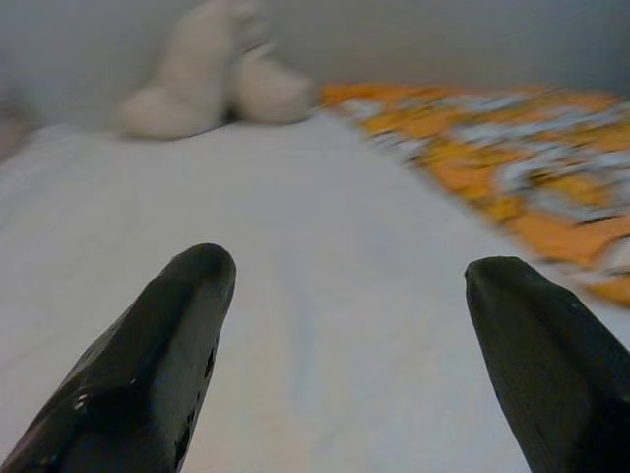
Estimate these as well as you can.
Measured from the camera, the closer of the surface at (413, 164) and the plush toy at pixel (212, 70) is the surface at (413, 164).
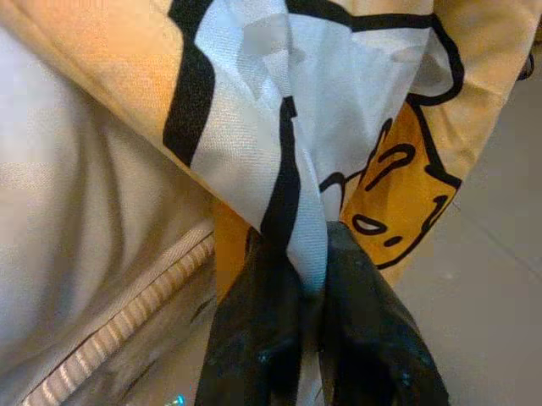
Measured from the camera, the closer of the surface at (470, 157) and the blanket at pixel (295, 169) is the blanket at pixel (295, 169).
